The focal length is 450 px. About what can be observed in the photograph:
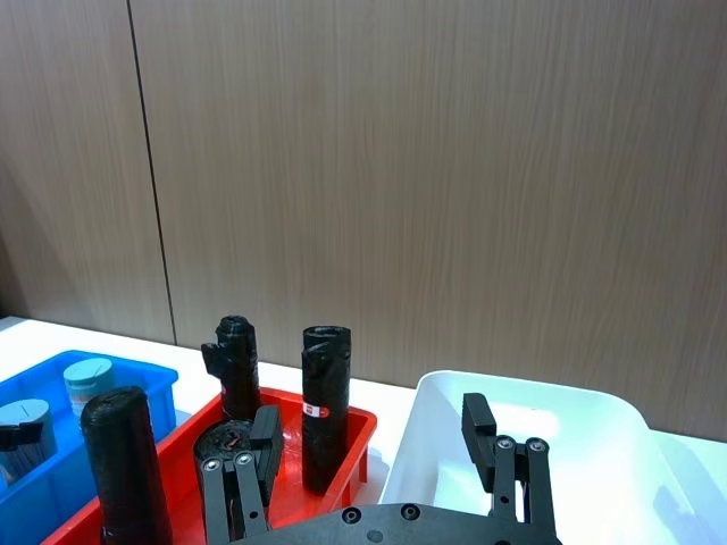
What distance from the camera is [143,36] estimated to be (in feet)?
1.976

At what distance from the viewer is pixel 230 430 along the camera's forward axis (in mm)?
284

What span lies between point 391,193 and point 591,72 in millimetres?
250

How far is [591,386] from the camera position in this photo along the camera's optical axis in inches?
21.95

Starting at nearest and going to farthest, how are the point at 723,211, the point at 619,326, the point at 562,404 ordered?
the point at 562,404 < the point at 723,211 < the point at 619,326

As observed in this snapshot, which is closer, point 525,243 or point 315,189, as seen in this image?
point 525,243

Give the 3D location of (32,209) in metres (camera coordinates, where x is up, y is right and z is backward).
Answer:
(0.108, -0.558, -0.751)

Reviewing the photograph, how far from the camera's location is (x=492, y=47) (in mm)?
480

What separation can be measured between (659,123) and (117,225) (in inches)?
29.30

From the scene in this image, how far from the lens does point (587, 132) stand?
0.476 metres

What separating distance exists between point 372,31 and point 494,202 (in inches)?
9.63

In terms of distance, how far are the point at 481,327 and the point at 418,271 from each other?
108mm

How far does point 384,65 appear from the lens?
20.47 inches

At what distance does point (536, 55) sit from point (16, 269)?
0.907m

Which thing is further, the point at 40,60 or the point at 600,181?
the point at 40,60

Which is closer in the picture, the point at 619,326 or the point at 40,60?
the point at 619,326

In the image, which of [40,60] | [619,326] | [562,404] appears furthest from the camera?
[40,60]

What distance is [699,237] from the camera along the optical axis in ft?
1.552

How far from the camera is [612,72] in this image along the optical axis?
0.453m

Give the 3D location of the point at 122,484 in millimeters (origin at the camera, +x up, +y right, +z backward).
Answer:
(-148, -168, -310)

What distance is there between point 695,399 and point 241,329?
527mm

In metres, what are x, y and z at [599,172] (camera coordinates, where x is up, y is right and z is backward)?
(0.111, 0.259, -0.484)

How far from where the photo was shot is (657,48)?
1.431ft
